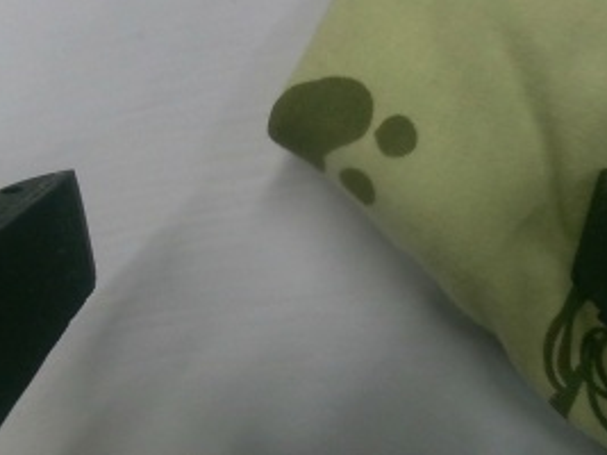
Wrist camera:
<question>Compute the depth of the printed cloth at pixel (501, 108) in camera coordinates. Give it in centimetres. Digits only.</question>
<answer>8.4</answer>
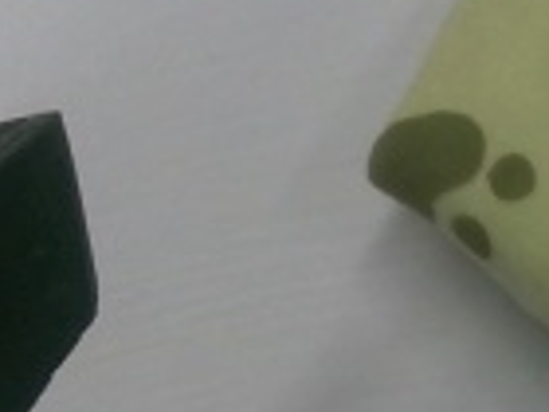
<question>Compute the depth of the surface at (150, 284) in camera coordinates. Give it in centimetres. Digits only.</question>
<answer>16.9</answer>
